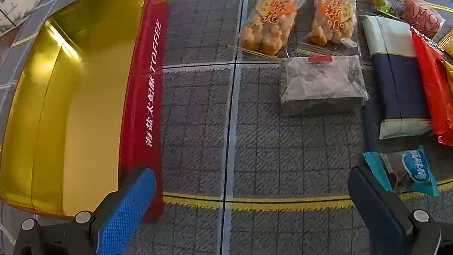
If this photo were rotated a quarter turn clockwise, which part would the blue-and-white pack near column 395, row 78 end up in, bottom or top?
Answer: bottom
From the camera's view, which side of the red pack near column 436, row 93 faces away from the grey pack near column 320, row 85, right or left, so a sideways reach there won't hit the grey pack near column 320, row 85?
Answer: right
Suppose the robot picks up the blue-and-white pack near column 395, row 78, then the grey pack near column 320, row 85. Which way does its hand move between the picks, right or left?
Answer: left
